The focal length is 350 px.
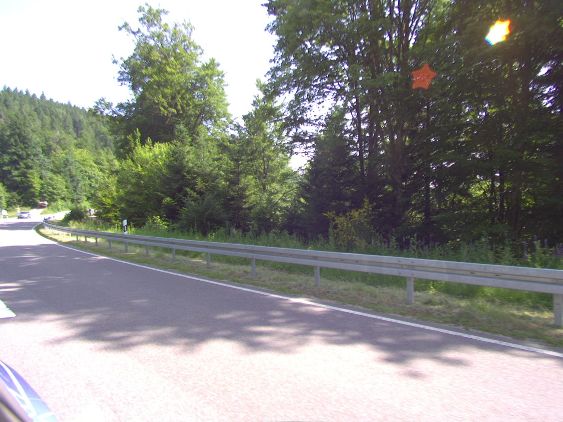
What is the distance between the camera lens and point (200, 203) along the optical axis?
78.8 feet

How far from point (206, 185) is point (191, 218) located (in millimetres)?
6889

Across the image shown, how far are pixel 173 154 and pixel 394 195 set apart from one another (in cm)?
1679

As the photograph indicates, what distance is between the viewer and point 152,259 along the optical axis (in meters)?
12.5

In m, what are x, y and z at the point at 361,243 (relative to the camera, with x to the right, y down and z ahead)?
(2.41, 0.96, 10.54)

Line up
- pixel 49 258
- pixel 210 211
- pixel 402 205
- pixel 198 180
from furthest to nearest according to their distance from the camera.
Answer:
pixel 198 180 > pixel 210 211 > pixel 402 205 > pixel 49 258

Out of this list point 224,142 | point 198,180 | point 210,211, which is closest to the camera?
point 210,211

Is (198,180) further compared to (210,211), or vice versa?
(198,180)

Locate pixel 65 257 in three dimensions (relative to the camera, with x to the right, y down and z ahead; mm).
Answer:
(-8350, 1739, 13957)

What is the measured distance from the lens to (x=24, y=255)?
1451cm

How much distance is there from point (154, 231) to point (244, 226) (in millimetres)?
5850

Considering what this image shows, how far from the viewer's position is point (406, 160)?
16.4 metres

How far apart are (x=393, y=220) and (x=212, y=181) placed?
14001 millimetres

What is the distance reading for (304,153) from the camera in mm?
13958

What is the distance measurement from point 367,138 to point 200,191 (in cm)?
1213

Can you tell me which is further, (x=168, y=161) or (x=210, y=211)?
(x=168, y=161)

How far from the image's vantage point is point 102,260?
12.9 meters

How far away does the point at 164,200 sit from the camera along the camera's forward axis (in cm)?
2558

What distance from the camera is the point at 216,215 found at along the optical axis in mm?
20204

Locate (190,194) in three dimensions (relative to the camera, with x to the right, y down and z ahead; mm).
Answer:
(-6192, -1090, 24121)

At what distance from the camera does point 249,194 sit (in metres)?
23.8

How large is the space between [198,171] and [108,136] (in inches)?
760

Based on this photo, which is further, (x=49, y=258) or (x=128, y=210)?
(x=128, y=210)
